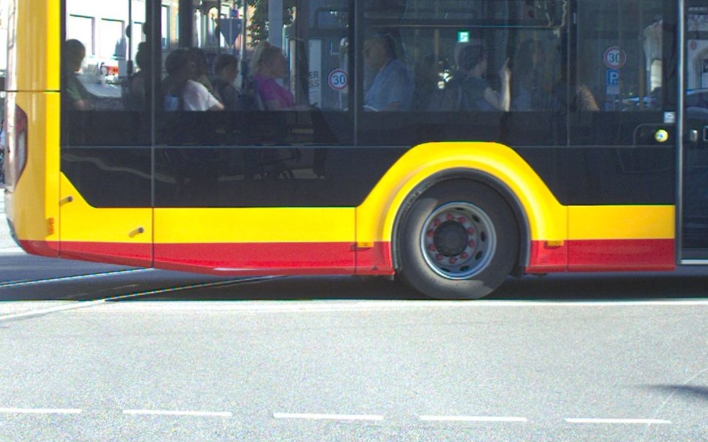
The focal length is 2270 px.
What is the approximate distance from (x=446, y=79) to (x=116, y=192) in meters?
2.68

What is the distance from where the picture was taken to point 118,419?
1069 cm

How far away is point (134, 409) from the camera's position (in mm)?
11020

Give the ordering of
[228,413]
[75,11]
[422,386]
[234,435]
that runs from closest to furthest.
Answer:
[234,435] < [228,413] < [422,386] < [75,11]

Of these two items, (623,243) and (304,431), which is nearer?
(304,431)

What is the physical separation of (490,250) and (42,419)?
23.3 feet

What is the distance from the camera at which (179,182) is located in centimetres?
1687

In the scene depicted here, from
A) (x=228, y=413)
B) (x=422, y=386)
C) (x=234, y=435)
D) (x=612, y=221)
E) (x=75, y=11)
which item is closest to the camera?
(x=234, y=435)

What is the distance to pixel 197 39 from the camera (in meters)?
17.4

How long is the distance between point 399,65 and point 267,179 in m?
1.68

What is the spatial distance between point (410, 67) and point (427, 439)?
925 cm

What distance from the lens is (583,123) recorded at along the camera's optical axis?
1737 centimetres

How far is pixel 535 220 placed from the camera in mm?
17378

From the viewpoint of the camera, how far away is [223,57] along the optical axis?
691 inches

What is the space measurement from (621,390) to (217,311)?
4813 millimetres

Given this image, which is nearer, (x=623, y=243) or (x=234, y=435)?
(x=234, y=435)

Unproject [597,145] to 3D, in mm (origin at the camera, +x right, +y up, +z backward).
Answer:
(1860, 571, -17427)

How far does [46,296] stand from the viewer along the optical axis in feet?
56.7

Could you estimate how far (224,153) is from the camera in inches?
667

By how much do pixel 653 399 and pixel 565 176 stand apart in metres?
5.56

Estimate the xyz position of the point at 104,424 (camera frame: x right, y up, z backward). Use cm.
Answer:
(-114, -93, -1040)

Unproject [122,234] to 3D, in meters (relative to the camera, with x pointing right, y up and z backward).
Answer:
(-1.73, -0.10, -16.86)

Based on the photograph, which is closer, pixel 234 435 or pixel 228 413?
pixel 234 435
